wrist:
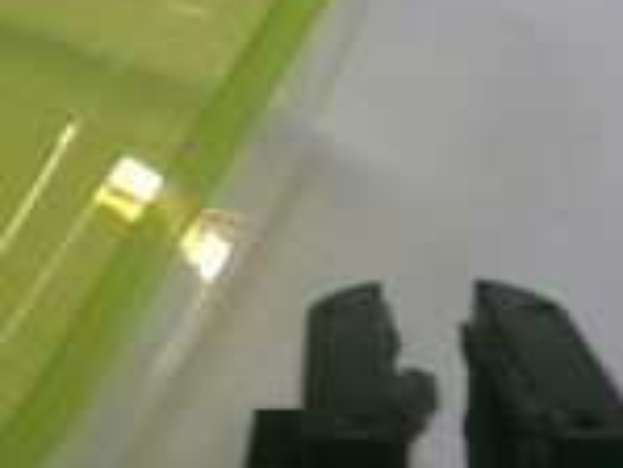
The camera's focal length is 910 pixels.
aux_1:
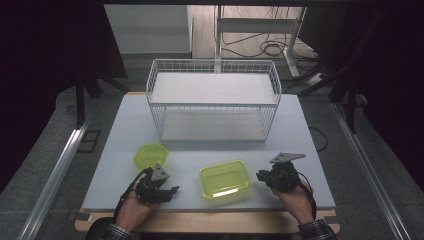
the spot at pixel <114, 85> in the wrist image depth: 19.4 cm
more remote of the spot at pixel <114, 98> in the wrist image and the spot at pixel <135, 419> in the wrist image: the spot at pixel <114, 98> in the wrist image
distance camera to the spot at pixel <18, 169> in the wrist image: 18.8 cm
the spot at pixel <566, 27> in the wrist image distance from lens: 18.1 cm
